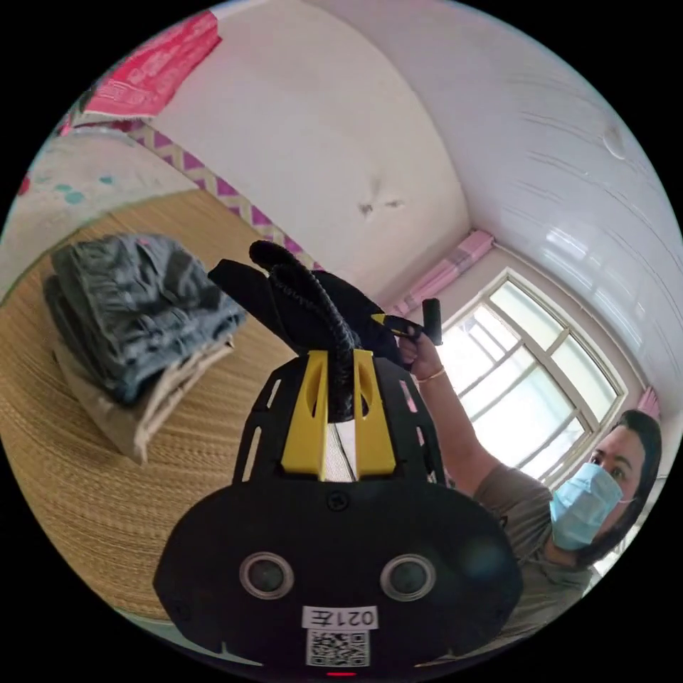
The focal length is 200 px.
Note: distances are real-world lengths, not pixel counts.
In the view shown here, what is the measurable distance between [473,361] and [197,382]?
325.1cm

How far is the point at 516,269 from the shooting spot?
2394 mm

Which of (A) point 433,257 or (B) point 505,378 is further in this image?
(A) point 433,257

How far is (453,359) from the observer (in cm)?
286.0

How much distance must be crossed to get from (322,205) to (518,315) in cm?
325.3

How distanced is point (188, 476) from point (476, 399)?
311.7 centimetres

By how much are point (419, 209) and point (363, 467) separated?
10.937 feet

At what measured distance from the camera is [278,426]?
0.074 metres

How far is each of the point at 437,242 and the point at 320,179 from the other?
7.166 feet

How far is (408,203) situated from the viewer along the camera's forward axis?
2303mm

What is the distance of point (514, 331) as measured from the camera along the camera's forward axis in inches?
91.92

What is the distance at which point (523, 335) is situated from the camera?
2223mm

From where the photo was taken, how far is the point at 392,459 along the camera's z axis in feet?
0.209

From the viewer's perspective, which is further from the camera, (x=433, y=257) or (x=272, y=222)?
(x=433, y=257)

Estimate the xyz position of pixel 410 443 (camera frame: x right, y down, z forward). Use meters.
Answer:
(0.025, 0.036, 0.068)

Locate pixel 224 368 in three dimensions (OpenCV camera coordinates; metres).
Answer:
(-0.357, 0.061, 0.539)

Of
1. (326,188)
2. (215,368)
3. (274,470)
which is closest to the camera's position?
(274,470)

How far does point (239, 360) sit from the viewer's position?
2.014 feet

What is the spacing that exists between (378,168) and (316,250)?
136.8 cm

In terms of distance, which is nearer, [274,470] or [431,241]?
[274,470]

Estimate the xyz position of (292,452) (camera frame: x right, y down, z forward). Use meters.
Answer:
(-0.018, 0.038, 0.066)

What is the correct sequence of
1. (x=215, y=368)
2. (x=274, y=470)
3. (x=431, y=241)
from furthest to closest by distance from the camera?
(x=431, y=241)
(x=215, y=368)
(x=274, y=470)

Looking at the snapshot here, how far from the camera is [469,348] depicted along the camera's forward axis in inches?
109.27
